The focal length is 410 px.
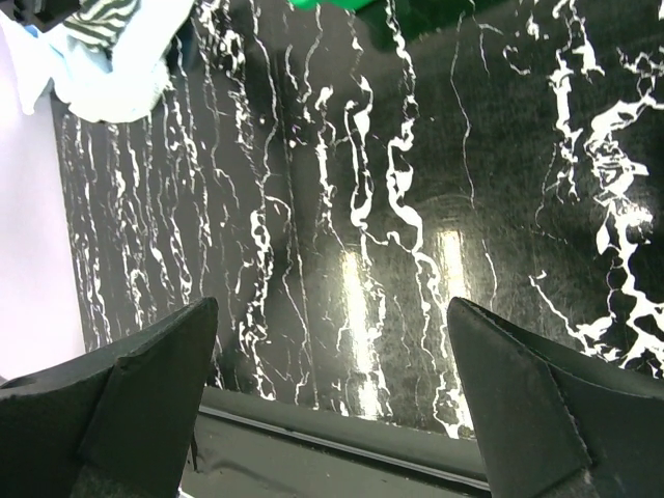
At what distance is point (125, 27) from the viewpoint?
20.10 inches

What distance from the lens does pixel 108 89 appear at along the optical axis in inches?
20.38

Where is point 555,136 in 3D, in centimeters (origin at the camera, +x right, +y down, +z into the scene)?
(13.3, -7.1, 24.5)

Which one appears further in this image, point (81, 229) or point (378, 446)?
point (81, 229)

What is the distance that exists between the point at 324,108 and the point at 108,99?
1.123 ft

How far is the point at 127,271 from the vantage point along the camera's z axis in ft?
2.030

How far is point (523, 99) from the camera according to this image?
0.254m

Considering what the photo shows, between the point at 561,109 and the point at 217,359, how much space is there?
1.422 feet

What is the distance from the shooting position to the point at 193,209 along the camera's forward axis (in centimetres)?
49.1

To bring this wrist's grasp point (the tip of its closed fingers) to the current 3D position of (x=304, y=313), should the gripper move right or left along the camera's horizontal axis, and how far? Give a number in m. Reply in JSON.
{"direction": "left", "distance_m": 0.029}

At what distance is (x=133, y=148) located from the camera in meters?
0.570

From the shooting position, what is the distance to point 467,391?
129 mm

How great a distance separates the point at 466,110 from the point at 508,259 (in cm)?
10.6

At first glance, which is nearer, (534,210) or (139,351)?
(139,351)

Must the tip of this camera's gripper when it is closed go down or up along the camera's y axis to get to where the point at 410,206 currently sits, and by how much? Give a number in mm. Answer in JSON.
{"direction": "up", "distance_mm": 55}

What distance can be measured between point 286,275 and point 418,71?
21.7 cm

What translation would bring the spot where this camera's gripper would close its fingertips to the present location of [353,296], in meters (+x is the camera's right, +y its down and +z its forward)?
(0.017, 0.018, 0.205)

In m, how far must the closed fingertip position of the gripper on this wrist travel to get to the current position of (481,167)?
0.178

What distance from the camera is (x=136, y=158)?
1.858 ft

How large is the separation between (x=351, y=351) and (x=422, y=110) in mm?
208

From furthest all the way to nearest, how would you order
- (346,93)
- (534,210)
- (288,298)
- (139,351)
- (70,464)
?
(288,298)
(346,93)
(534,210)
(139,351)
(70,464)

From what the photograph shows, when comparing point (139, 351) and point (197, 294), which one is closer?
point (139, 351)

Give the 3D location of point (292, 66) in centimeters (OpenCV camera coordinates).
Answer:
(-4.1, -17.1, 37.1)

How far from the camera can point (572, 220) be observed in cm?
24.4

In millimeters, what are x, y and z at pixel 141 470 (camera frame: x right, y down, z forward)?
(-44, 49, 91)

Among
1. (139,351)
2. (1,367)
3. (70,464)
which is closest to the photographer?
(70,464)

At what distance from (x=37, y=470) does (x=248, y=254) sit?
0.378m
